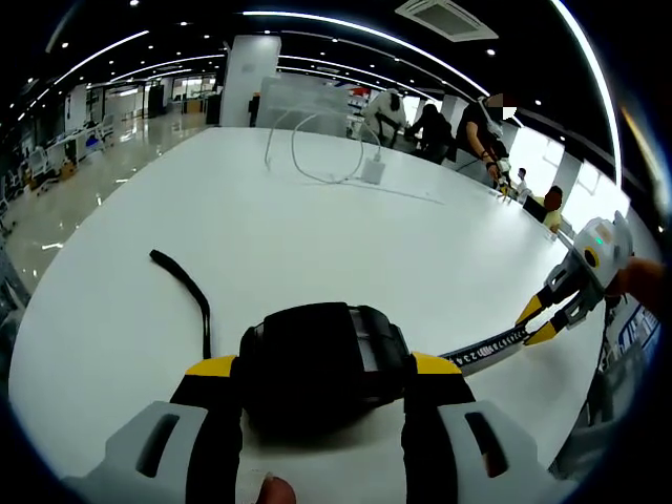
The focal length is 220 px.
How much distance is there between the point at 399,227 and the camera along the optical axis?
356 millimetres

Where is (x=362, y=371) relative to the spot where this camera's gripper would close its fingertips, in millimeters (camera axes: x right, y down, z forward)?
(8, -15, -41)

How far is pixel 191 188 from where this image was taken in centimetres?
32.2

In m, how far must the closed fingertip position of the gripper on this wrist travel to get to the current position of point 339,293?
0.105

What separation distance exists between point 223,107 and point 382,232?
530.1cm

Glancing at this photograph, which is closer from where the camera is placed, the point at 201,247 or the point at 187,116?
the point at 201,247

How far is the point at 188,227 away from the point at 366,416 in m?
0.283

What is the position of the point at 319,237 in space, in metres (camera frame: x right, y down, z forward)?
(-0.014, -0.023, 0.283)

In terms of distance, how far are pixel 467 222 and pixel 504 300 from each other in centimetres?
27.6

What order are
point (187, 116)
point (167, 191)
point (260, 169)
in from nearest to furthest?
1. point (167, 191)
2. point (260, 169)
3. point (187, 116)

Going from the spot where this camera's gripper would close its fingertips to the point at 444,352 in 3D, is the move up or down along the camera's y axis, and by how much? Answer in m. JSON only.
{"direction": "down", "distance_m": 0.036}

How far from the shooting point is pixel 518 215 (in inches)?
34.11

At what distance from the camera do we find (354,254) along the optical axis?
0.271 m

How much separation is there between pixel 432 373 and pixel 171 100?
626.0 cm

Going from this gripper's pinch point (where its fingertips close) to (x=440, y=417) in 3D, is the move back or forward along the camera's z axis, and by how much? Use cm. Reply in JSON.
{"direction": "back", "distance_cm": 6.3}

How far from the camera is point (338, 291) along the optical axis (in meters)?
0.220

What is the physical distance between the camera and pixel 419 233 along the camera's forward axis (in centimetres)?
35.8

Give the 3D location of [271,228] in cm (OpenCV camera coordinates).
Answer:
(-7.6, -3.5, 27.6)

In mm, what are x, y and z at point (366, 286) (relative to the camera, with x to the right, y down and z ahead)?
(38, 32, 233)

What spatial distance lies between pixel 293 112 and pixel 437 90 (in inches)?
257.43

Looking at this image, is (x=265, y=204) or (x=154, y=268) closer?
(x=154, y=268)

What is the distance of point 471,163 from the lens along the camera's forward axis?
1190mm

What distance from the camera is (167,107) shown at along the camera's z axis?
10.758ft

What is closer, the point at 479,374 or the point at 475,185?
the point at 479,374

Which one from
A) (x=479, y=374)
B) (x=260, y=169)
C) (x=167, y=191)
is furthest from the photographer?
(x=260, y=169)

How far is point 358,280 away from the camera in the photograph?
0.237 metres

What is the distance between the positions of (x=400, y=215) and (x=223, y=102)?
5.270m
